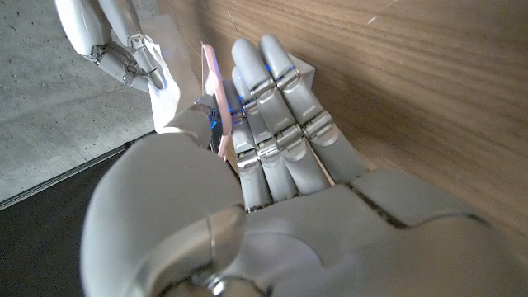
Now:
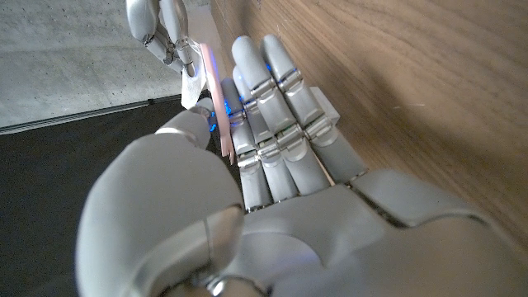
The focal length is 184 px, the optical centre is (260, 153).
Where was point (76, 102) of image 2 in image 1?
[47, 169]
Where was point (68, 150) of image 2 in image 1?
[44, 220]
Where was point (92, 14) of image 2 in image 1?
[45, 72]
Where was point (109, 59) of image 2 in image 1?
[73, 114]
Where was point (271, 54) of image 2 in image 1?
moved
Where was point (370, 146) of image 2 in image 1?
[357, 83]
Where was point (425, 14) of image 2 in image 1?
out of view
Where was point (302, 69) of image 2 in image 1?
hidden
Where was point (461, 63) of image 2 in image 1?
out of view
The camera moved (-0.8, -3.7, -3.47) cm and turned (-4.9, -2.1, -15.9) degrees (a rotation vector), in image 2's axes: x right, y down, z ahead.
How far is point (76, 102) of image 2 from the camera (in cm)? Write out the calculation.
Match in image 1: (47, 169)
Lens distortion: small
Corrected for the turn = (47, 169) rotated by (4.9, 2.1, 15.9) degrees = (66, 97)
Disparity in x = 66 - 76 = -10 px
Pixels from centre = 66 - 260 = -194 px
Depth = (focal length * move right - pixels from centre * move ahead) / disparity = (184 * (-0.8) - (-194) * (-3.47)) / (-10) = (-147.2 - 673.18) / (-10) = -820.38 / (-10) = 82.0 cm
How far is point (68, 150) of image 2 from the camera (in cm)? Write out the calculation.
Match in image 1: (44, 220)
Lens distortion: small
Corrected for the turn = (44, 220) rotated by (4.9, 2.1, 15.9) degrees = (55, 144)
Disparity in x = 55 - 68 = -13 px
Pixels from centre = 55 - 260 = -205 px
Depth = (focal length * move right - pixels from centre * move ahead) / disparity = (184 * (-0.8) - (-205) * (-3.47)) / (-13) = (-147.2 - 711.35) / (-13) = -858.55 / (-13) = 66.0 cm
